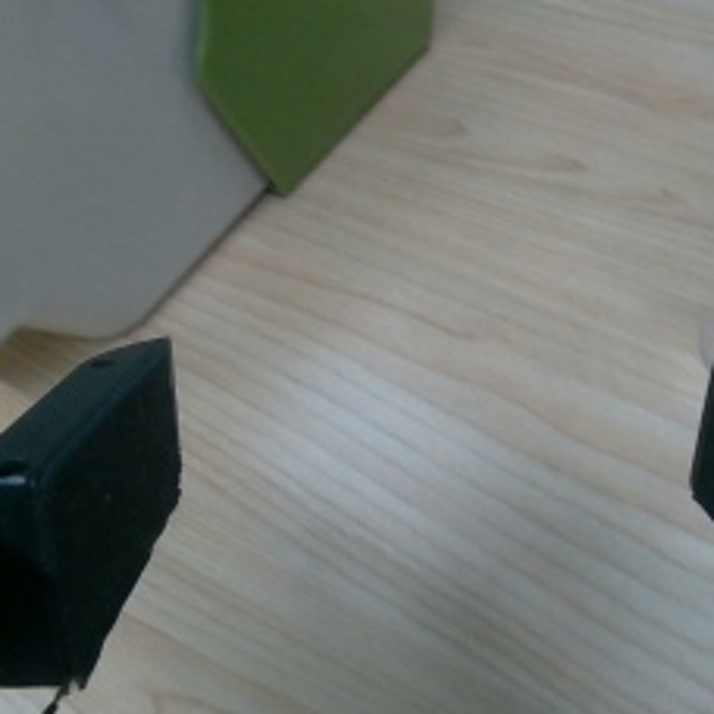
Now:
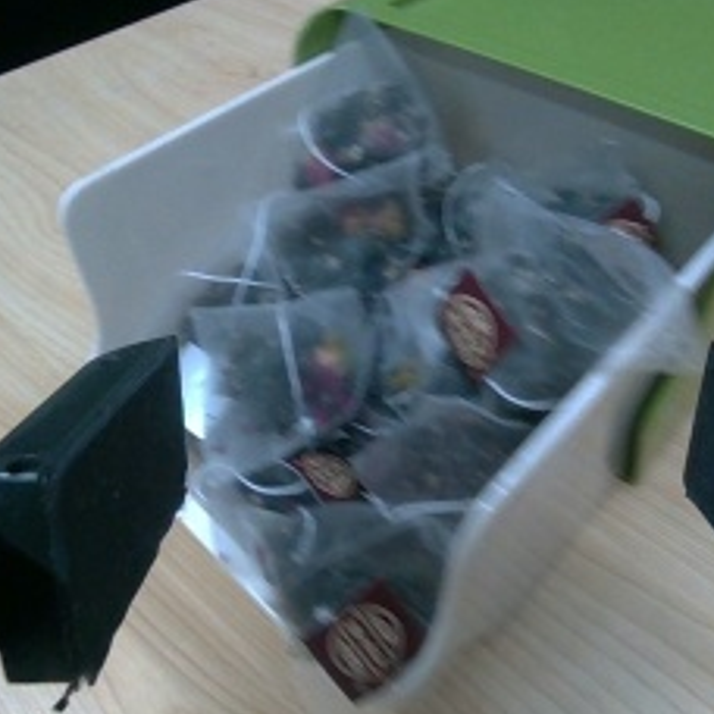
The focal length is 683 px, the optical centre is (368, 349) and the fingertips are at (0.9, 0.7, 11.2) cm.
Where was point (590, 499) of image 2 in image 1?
[209, 179]
